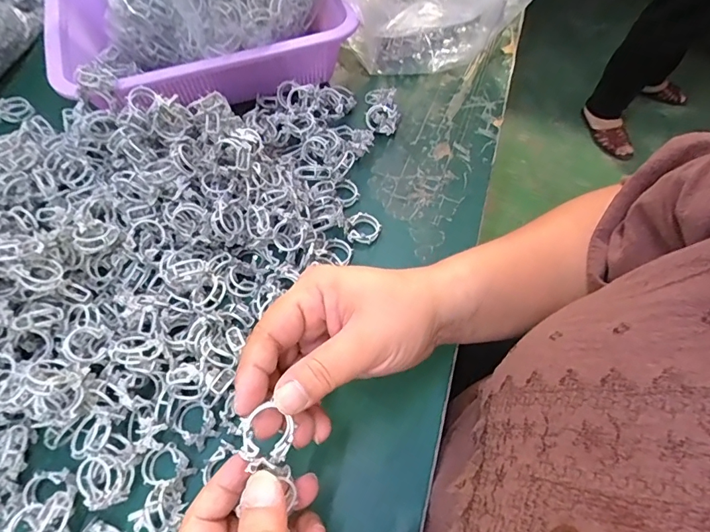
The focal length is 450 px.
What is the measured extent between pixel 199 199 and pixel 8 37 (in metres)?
0.308

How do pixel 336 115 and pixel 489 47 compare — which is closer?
pixel 336 115

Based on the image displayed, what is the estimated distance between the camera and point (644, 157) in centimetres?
138.8

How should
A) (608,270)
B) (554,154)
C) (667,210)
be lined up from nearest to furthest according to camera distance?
(667,210)
(608,270)
(554,154)

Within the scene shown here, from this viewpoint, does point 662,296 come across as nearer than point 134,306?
Yes

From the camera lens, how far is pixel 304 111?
0.392 metres

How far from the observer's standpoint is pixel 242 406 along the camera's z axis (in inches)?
8.37

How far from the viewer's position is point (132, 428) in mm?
290

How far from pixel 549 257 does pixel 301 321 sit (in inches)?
6.57

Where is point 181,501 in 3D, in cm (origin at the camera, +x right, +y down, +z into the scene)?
(-10.8, 14.8, 28.1)

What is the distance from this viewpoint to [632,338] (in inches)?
7.53

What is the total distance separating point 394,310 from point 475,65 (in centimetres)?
35.5

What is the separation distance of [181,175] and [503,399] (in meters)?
0.267

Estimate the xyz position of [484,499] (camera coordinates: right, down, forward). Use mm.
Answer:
(60, 109, 209)

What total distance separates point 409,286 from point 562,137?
136.0 centimetres

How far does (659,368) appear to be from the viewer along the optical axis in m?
0.177

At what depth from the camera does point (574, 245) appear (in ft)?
0.963

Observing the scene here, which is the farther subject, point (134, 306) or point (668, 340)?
point (134, 306)

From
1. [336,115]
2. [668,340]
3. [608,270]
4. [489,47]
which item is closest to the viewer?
[668,340]

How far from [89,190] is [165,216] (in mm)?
71

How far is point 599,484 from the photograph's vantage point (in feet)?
0.556

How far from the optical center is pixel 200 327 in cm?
30.3

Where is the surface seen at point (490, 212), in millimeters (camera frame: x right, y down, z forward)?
(368, -145, 1222)
